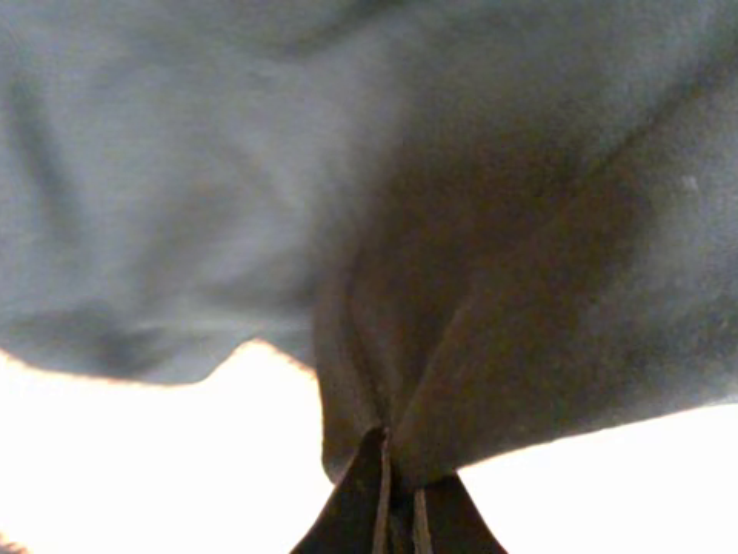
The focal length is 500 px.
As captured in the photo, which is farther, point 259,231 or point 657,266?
point 259,231

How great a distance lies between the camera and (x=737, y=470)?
159 millimetres

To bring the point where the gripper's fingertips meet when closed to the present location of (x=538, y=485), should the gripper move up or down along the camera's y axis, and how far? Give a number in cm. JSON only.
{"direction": "down", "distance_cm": 4.5}

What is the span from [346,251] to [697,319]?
105 mm

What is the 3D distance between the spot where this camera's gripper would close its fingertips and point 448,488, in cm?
2.7

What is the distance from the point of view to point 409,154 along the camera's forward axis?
5.61 inches

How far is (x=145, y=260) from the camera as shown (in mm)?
182

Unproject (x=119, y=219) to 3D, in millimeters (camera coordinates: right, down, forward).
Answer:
(-86, -20, 179)

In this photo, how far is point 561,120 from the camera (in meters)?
0.126

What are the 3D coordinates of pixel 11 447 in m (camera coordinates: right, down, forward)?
(-0.174, 0.083, 0.255)

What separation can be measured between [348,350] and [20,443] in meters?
0.193

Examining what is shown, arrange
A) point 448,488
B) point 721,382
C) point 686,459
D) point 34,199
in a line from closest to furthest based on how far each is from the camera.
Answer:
1. point 448,488
2. point 721,382
3. point 686,459
4. point 34,199

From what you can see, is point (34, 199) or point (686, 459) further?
point (34, 199)

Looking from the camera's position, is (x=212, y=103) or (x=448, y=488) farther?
(x=212, y=103)

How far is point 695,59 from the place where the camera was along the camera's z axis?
0.115m

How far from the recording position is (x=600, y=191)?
0.133 m

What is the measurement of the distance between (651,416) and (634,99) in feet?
0.308

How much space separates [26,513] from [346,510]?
0.286m

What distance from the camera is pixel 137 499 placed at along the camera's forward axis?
245mm

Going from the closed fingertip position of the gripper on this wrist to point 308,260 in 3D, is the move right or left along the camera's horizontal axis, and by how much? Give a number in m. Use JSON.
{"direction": "left", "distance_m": 0.026}

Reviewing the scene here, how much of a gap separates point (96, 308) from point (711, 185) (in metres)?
0.210

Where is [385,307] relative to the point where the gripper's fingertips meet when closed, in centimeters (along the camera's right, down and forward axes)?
(-0.1, -2.5, 6.3)

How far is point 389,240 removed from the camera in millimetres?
155

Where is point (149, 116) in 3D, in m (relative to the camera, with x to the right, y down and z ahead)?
(-0.069, -0.051, 0.163)

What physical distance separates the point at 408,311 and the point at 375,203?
0.113ft

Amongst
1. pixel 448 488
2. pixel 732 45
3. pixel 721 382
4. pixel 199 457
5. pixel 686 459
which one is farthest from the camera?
pixel 199 457

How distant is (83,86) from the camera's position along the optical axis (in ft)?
0.542
